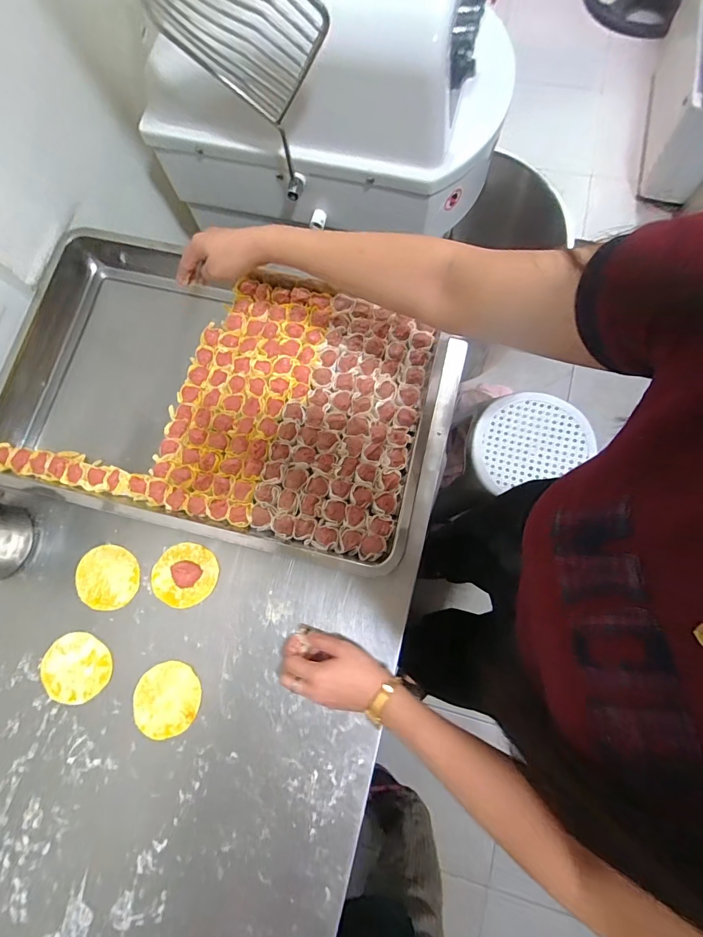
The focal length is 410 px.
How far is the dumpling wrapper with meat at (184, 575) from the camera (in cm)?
53.9
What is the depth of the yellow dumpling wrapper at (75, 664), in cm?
52.6
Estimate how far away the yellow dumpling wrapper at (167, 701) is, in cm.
51.4
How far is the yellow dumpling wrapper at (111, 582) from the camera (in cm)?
55.0
